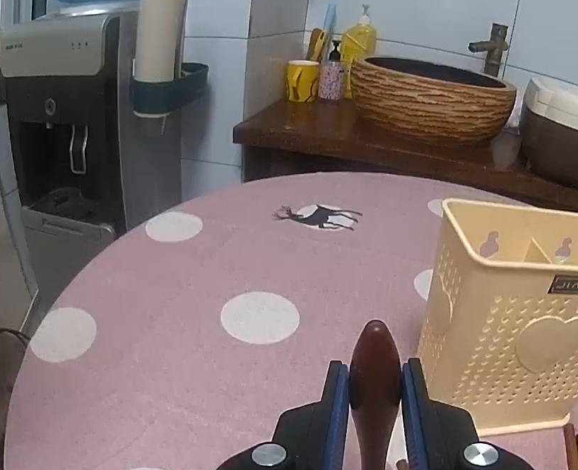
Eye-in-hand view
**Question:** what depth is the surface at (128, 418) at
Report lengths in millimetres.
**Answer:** approx. 280 mm

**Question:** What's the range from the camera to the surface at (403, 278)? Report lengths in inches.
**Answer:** approx. 17.4 in

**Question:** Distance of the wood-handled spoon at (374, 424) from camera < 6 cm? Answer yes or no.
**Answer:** no

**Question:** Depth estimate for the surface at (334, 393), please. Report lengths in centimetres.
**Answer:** approx. 10.0 cm

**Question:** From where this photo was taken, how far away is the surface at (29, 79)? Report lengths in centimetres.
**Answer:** approx. 72.5 cm

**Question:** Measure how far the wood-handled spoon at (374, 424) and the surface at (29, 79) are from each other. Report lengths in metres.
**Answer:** approx. 0.910 m

